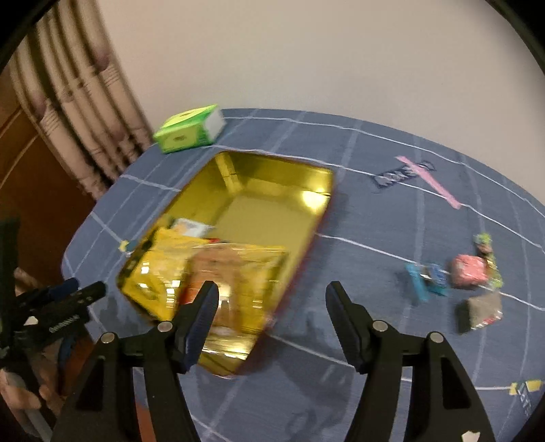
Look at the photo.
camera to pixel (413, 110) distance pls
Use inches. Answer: It's roughly 11.4 in from the lens.
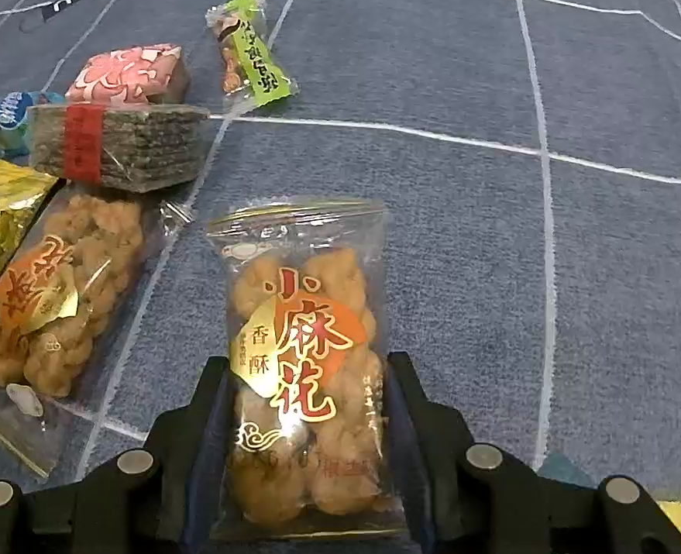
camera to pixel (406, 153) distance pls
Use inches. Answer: It's roughly 6.6 in from the lens.
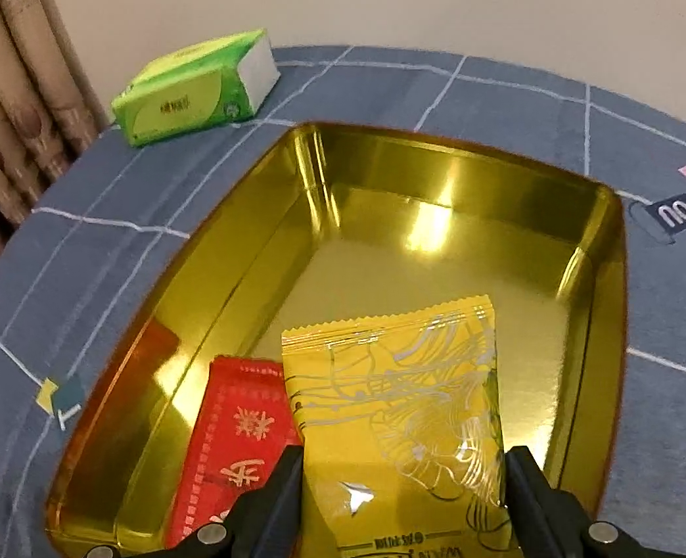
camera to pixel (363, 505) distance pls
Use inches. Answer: It's roughly 3.6 in from the lens.
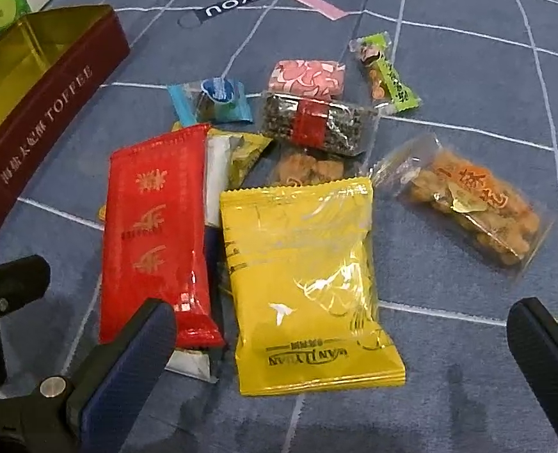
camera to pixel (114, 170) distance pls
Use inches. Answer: It's roughly 7.7 in from the lens.
